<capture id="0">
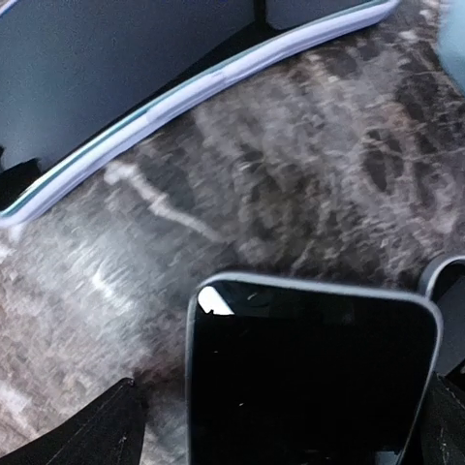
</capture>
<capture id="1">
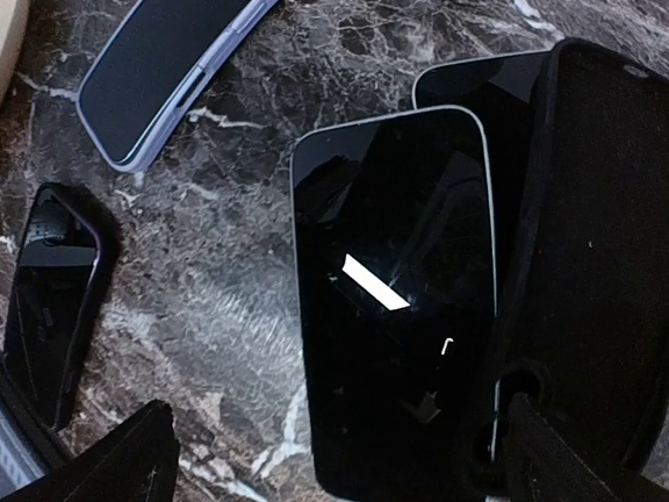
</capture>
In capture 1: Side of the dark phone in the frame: left.
